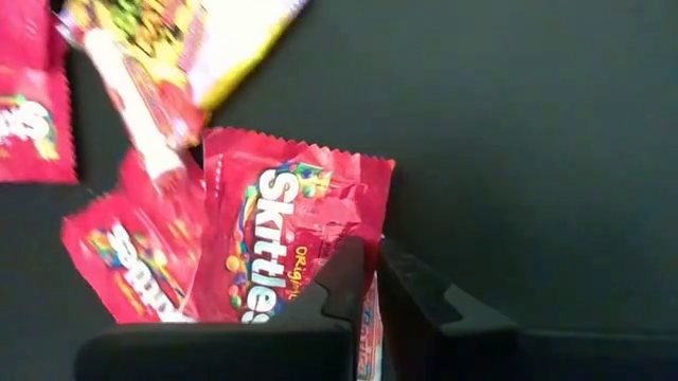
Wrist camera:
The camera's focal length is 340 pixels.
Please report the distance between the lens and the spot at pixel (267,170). I'd estimate 11.5 cm.
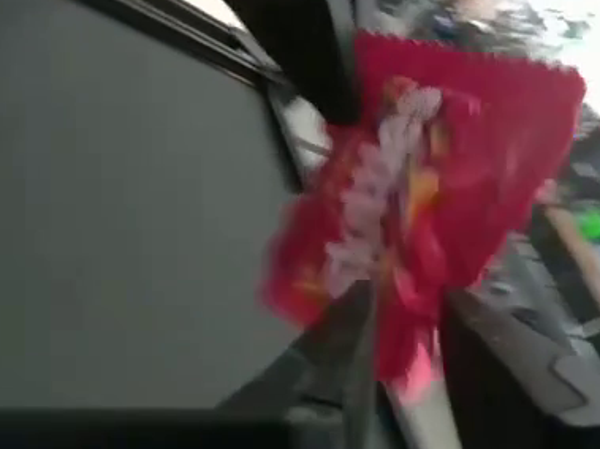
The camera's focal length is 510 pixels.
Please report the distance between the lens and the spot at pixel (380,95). I'd estimate 12.0 cm.
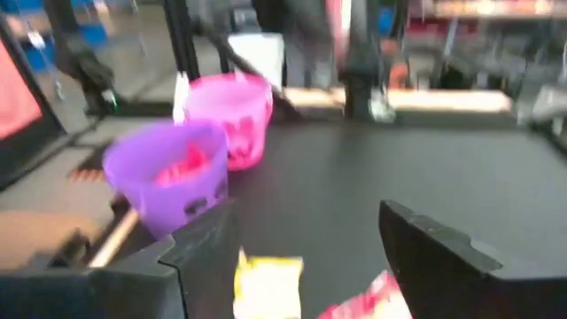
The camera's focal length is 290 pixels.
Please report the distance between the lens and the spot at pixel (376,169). I'd estimate 49.1 cm.
